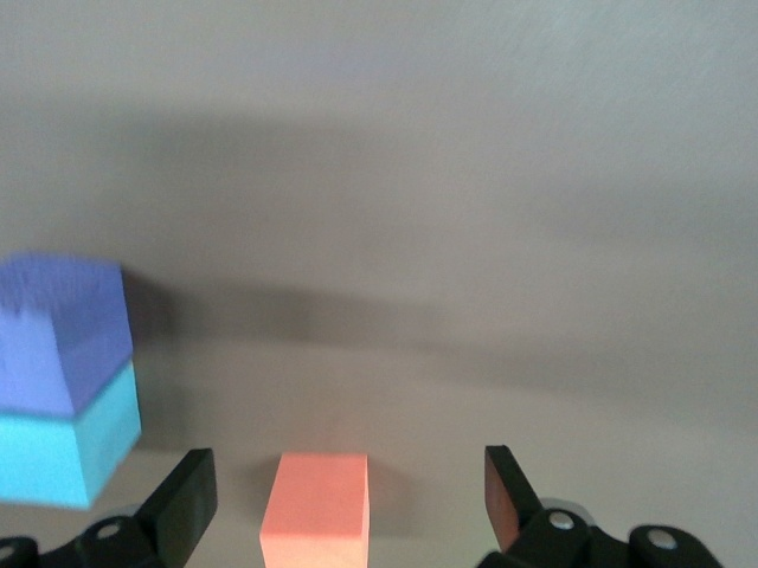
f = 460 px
the orange block at column 314, row 527 depth (from camera) (inches):
10
distance from fingertips to the purple block at column 64, row 320 (inches):
6
hand lateral shift for the orange block at column 314, row 527 (inches; positive means right):
-1
up-down alignment to the orange block at column 314, row 527, tool frame (inches; count up as positive):
-3
